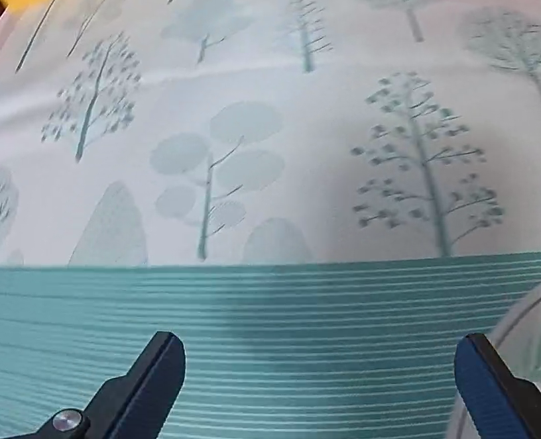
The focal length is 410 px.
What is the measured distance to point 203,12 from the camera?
0.307 m

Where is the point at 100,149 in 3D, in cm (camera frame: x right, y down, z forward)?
(-11.7, -4.8, 26.1)

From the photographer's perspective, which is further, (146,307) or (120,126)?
(120,126)

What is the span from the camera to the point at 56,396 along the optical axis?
0.197 m

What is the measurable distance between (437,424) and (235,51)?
10.59 inches

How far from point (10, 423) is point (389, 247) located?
0.253 meters

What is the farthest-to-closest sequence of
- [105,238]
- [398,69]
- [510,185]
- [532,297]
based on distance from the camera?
[398,69]
[105,238]
[510,185]
[532,297]

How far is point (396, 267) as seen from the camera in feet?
0.654

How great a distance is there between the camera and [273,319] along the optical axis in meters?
0.199

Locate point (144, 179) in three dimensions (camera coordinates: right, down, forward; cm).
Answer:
(-7.8, -2.5, 24.4)

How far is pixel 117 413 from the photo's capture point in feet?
0.253

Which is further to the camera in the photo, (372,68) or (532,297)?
(372,68)

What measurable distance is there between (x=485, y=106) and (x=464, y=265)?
11.3 centimetres

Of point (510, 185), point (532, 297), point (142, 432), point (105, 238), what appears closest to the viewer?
point (142, 432)

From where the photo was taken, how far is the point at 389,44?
264 mm

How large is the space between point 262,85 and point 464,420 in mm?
233

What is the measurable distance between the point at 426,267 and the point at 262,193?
0.097 metres

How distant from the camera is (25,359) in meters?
0.208

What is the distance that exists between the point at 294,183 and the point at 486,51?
0.589 feet

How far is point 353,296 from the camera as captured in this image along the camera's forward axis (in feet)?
0.646

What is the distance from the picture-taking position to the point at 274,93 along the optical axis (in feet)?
0.843

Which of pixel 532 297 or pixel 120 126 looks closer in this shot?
pixel 532 297

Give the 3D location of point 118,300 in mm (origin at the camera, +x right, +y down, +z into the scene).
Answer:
(-86, 45, 215)
